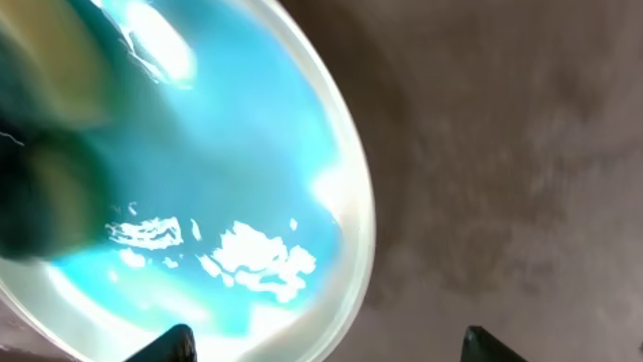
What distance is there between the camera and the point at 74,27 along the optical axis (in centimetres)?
15.1

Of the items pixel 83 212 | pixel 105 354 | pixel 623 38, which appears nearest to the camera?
pixel 623 38

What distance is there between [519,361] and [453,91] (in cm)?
9.0

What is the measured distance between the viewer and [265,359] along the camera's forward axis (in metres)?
0.193

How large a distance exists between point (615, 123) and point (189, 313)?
183 millimetres

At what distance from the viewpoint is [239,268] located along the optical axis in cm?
18.5

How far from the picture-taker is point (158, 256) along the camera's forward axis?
7.65 inches

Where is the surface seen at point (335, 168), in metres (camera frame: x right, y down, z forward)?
(0.005, -0.005, 0.158)

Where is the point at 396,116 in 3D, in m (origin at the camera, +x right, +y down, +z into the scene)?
(0.025, -0.022, 0.148)

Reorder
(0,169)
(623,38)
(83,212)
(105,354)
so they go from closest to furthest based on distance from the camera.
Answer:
(623,38)
(0,169)
(83,212)
(105,354)

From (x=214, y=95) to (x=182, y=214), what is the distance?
0.053m

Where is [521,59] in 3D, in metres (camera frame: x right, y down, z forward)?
(0.061, -0.037, 0.133)

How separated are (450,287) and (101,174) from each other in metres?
0.146

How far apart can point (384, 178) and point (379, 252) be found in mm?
30

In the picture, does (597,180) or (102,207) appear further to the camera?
(102,207)

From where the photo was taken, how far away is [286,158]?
0.161 metres

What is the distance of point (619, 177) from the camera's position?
0.136 meters

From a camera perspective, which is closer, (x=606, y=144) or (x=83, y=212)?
(x=606, y=144)

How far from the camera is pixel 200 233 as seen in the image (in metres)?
0.183

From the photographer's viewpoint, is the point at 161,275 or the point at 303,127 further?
the point at 161,275

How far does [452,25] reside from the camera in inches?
5.31

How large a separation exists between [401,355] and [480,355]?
0.356ft

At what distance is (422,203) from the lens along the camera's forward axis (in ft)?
0.513
